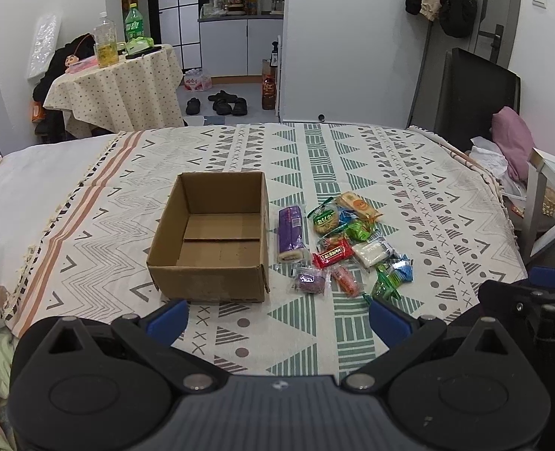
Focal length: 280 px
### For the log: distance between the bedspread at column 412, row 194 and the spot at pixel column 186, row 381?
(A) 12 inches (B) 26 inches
B

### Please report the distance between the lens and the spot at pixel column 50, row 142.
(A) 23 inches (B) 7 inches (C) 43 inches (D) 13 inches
C

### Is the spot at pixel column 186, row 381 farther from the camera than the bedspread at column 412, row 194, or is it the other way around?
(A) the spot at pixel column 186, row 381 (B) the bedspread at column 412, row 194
B

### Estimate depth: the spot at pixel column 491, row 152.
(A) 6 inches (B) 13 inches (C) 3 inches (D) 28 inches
D

